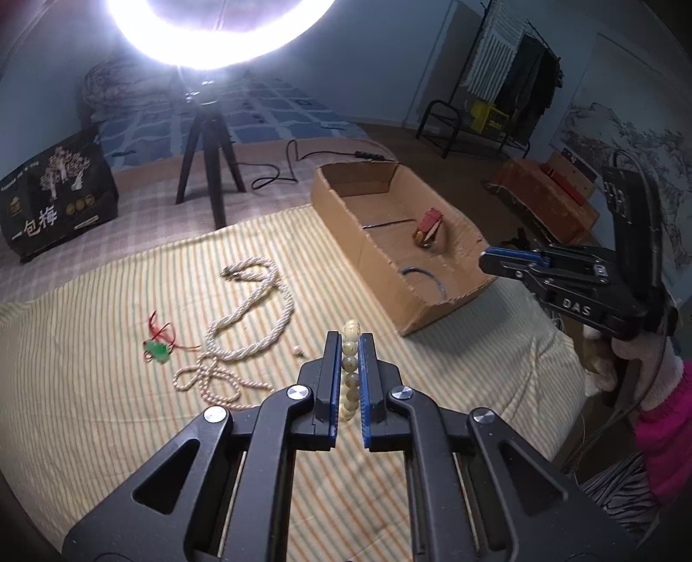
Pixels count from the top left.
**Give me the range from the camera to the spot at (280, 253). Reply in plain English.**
The depth is 32.2 cm.

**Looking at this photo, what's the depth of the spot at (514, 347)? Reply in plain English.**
It's 31.0 cm away.

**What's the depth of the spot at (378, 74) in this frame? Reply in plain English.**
Looks like 151.4 cm.

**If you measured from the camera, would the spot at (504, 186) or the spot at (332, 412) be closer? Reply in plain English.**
The spot at (332, 412) is nearer.

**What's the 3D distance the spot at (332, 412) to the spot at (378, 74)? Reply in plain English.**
approx 207.0 cm

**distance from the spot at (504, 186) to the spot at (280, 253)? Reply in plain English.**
Roughly 167.3 cm in a straight line.

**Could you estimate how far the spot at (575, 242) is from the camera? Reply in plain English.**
112.6 cm.

